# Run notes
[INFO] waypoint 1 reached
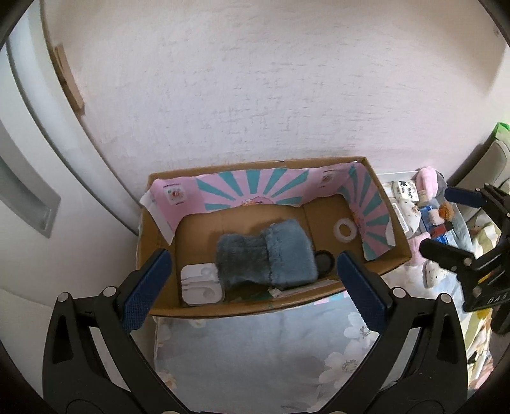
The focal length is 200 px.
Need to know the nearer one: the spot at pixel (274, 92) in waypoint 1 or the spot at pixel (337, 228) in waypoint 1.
The spot at pixel (274, 92) in waypoint 1.
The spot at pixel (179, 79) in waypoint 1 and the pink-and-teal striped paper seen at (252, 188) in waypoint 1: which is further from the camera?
The pink-and-teal striped paper seen at (252, 188) in waypoint 1.
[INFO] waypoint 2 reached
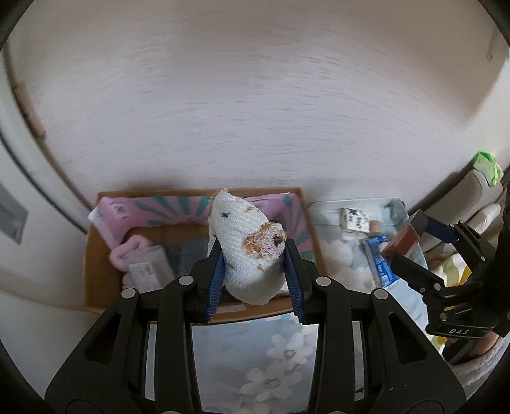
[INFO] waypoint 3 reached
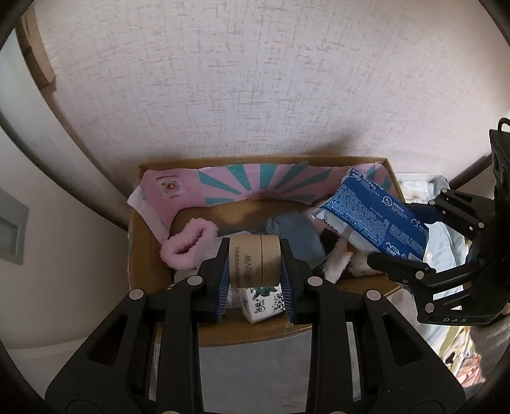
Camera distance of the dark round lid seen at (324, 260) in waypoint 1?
28.3 cm.
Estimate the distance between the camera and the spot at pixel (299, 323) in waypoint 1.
24.1 cm.
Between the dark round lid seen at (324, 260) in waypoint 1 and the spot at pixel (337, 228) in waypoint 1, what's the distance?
6.6 cm.
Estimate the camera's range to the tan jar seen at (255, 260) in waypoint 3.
10.6 cm.
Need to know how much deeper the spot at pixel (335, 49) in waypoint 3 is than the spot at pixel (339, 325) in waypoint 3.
7.0 cm.
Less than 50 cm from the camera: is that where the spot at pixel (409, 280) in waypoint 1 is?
Yep.
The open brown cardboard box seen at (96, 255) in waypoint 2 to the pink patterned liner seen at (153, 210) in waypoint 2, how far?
13.0 cm.
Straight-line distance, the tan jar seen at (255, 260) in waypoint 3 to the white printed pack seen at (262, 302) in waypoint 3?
8.7 cm.
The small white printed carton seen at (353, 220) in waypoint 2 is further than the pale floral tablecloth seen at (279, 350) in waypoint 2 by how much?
11.2 cm.
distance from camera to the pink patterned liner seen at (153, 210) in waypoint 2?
30.5 cm.
